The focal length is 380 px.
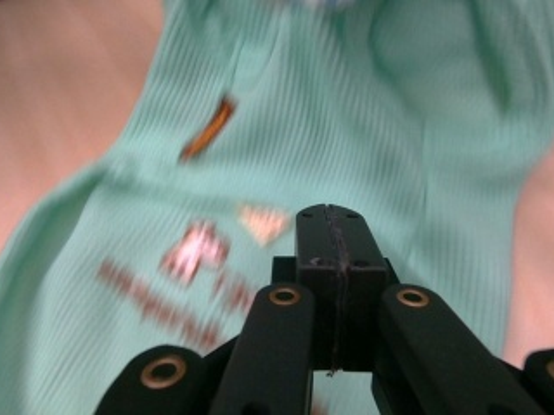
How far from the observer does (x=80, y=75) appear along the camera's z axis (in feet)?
0.67

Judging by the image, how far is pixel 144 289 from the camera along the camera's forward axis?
0.471 ft

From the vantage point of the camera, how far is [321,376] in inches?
4.38

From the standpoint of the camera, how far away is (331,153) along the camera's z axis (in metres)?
0.16

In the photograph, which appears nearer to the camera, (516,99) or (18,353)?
(18,353)

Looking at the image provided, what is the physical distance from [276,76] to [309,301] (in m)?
0.14

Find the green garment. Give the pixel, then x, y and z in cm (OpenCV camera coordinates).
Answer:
(338, 104), at (2.8, -4.7, 17.1)

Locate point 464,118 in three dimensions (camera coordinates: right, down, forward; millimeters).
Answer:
(83, -39, 163)

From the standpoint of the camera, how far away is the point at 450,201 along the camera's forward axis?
0.15 metres

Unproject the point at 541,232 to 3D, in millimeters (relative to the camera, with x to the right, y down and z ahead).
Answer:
(98, 9, 136)

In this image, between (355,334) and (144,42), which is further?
(144,42)

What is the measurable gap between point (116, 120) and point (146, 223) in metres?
0.06

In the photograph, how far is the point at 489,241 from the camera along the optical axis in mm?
136

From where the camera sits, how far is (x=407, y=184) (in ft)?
0.50

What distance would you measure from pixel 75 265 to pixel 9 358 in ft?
0.12

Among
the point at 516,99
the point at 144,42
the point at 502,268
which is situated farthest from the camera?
the point at 144,42

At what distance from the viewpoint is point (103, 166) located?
0.17m

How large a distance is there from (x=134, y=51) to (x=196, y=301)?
14.9cm
